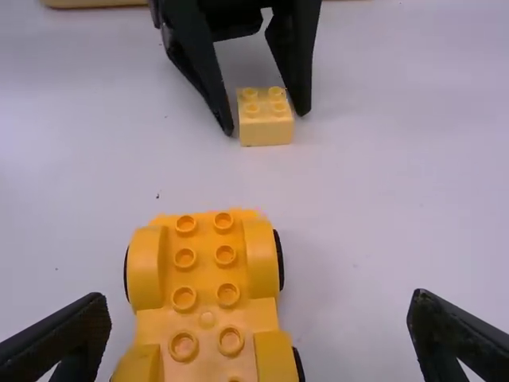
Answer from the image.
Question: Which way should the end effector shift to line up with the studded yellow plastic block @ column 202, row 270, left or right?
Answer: The studded yellow plastic block @ column 202, row 270? left.

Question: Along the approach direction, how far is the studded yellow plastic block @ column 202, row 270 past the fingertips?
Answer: About 2.7 centimetres along the axis.

